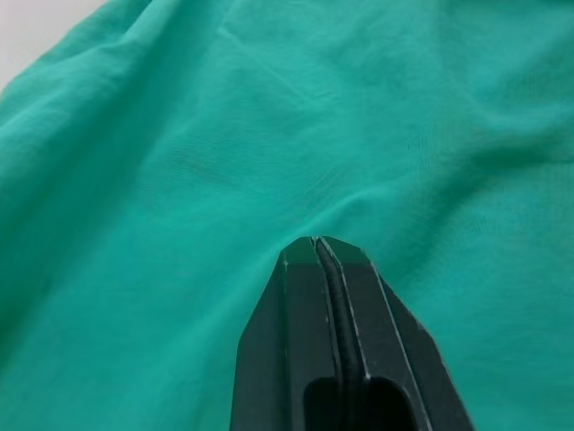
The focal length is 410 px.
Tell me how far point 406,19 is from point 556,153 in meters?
0.072

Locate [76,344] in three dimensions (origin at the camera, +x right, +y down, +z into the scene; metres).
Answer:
(-0.050, 0.031, 0.094)

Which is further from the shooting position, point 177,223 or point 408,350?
point 177,223

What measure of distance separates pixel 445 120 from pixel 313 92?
0.044 meters

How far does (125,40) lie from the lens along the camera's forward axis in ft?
0.453

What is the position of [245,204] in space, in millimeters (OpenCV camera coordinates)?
(-12, -3, 116)

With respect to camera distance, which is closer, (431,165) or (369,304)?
(369,304)

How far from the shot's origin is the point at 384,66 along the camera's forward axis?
0.139 m

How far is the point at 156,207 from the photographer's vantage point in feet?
0.380

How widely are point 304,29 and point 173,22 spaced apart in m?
0.049

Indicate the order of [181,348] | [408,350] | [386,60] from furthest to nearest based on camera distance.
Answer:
[386,60] > [181,348] > [408,350]

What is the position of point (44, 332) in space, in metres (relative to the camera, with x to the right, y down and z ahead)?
(-0.058, 0.028, 0.095)

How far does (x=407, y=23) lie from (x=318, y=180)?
0.073 metres

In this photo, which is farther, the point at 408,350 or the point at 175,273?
the point at 175,273

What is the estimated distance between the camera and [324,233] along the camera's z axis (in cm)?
10.3

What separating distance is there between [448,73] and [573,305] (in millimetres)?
77

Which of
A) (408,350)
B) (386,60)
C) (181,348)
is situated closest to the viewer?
(408,350)

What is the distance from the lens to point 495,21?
0.476 ft

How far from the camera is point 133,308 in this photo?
0.100 meters

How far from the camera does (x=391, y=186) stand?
0.110m

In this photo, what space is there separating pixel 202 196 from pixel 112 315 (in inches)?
1.58

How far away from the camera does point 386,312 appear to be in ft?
0.220

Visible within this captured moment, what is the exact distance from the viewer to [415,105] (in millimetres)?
126
